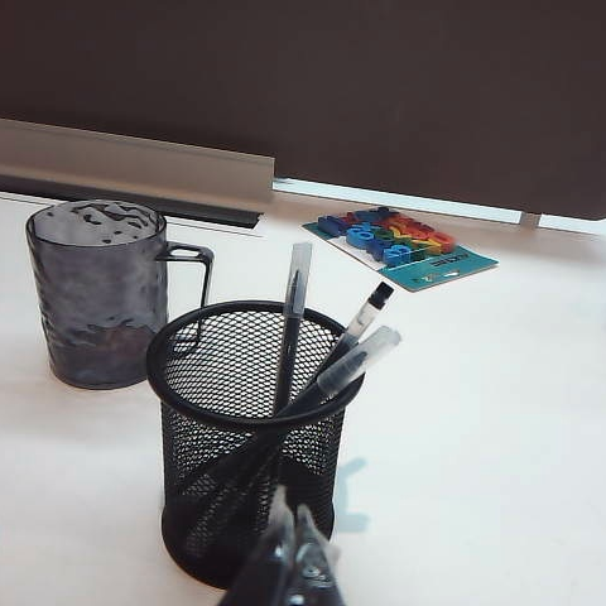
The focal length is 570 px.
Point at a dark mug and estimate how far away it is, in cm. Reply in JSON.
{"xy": [99, 251], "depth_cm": 31.4}
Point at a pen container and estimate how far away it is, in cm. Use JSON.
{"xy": [213, 360], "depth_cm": 27.7}
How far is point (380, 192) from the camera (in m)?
0.720
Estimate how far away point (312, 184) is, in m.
0.735
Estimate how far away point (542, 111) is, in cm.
65.1
